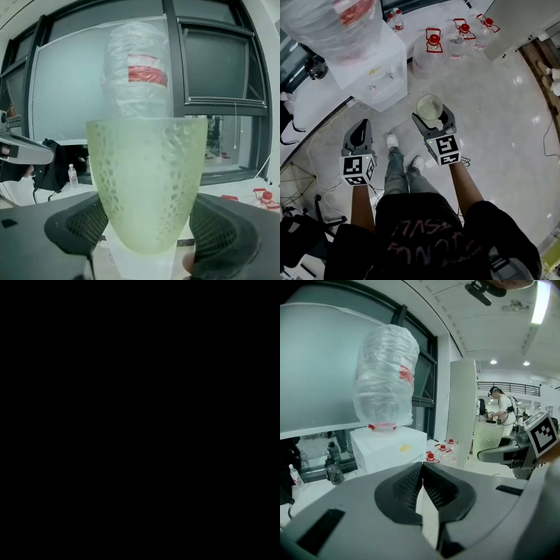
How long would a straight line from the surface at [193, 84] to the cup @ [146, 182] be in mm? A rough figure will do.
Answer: 1136 mm
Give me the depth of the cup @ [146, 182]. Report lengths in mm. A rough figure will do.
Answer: 57 mm
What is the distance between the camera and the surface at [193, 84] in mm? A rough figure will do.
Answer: 936 mm
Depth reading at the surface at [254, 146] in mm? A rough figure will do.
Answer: 934 mm
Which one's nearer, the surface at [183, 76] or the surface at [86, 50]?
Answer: the surface at [183, 76]
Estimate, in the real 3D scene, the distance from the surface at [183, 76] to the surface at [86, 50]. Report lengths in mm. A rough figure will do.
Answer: 1032 mm
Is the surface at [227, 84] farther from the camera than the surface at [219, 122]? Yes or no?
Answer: no
